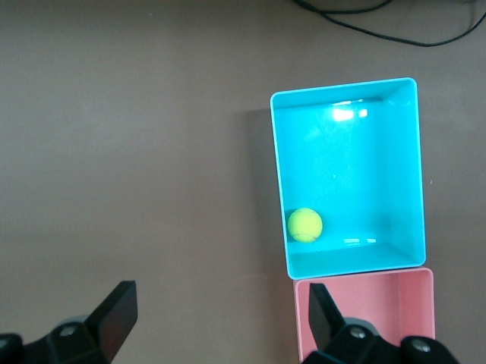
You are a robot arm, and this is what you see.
Q1. I want to know the distance between the gripper fingertips and the yellow-green tennis ball at <304, 225>. Answer in a sentence.
A1. The separation between the fingertips and the yellow-green tennis ball at <304, 225> measures 39.7 cm.

